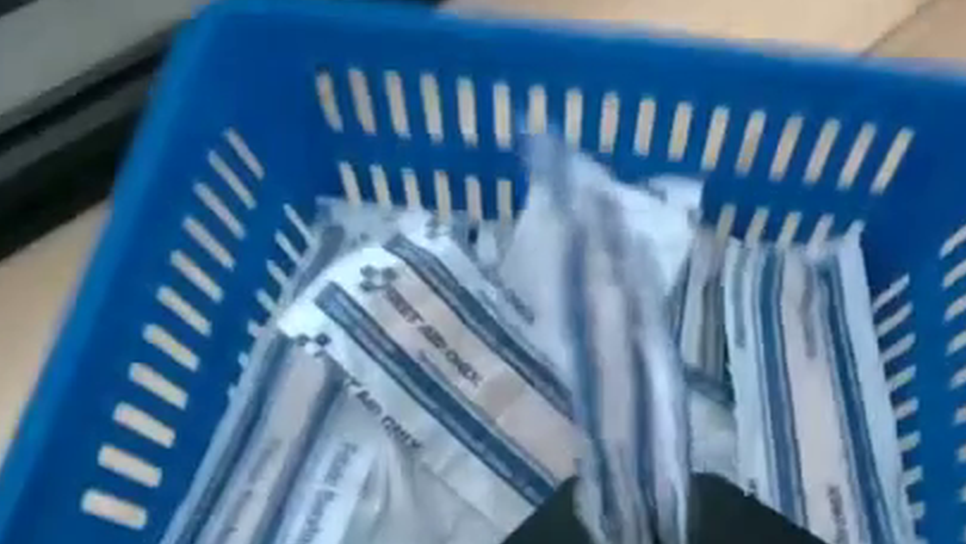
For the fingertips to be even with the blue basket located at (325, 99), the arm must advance 2.5 in.
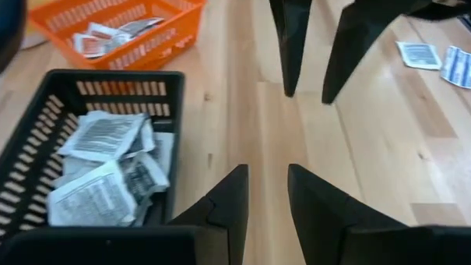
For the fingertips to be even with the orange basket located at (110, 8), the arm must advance 9.8 in.
